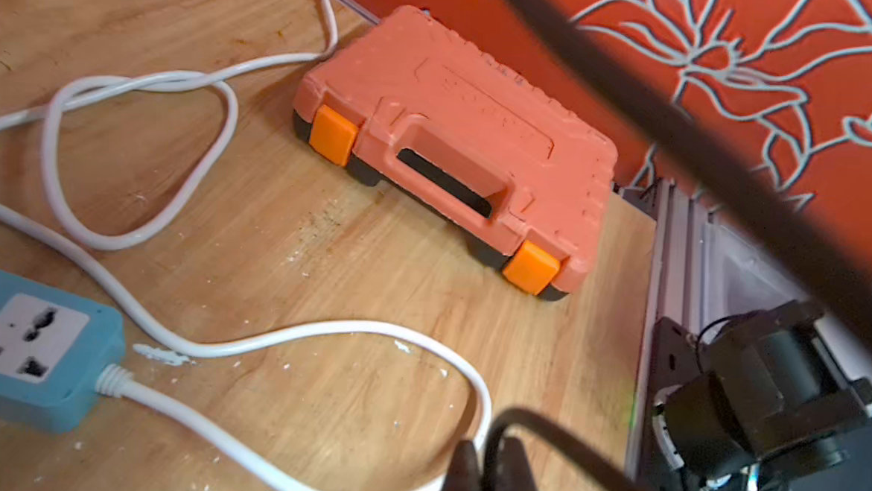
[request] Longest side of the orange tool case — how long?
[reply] about 26.3 cm
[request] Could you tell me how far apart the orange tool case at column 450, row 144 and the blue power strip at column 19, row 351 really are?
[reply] about 27.9 cm
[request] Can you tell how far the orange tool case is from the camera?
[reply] about 41.2 cm
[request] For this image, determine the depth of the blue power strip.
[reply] about 22.8 cm
